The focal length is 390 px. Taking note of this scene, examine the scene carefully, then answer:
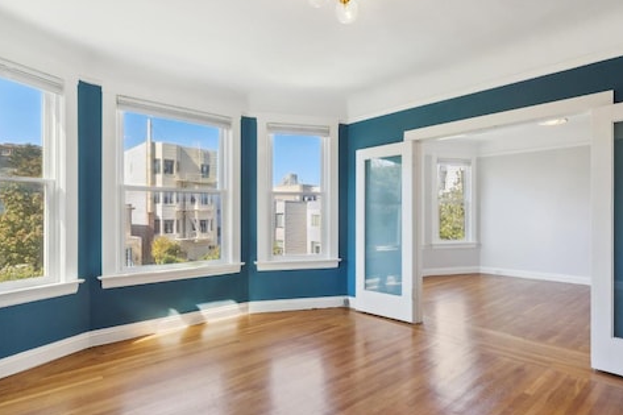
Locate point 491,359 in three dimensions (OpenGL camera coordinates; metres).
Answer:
(1.58, -1.32, -3.24)

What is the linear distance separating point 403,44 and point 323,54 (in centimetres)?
75

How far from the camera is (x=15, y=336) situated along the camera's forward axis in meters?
3.09

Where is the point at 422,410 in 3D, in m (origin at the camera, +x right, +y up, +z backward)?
(0.71, -1.30, -2.39)

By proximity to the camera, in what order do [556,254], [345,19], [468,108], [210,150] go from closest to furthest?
[345,19] < [468,108] < [210,150] < [556,254]

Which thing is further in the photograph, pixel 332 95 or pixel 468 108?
pixel 332 95

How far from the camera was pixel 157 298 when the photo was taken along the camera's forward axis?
162 inches

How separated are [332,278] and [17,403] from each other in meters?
3.42

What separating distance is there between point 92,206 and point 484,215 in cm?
714

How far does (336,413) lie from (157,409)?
116 centimetres

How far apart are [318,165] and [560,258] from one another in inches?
197

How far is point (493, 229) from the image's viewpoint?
785 centimetres

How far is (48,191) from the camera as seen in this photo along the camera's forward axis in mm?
3439

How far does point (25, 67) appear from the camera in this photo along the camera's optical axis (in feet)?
10.6

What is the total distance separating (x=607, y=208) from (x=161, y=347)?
13.2 feet

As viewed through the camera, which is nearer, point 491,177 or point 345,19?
point 345,19

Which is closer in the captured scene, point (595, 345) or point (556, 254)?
point (595, 345)

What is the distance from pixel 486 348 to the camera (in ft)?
11.5

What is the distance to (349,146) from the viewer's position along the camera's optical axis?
17.1 feet

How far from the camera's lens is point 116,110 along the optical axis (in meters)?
3.93

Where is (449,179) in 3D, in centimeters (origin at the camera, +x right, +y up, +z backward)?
(290, 57, -799)

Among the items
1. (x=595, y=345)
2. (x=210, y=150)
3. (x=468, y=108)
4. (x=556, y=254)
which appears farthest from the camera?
(x=556, y=254)

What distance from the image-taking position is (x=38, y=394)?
8.89 feet
